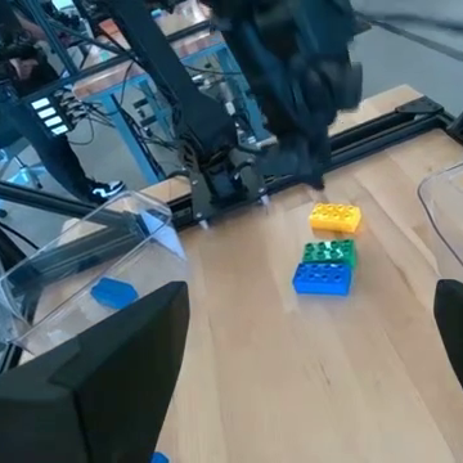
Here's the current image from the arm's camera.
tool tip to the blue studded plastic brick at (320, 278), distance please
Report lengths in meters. 0.387
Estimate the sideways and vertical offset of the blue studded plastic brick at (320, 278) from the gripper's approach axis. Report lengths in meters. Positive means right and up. (0.037, -0.172)
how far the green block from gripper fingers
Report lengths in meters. 0.414
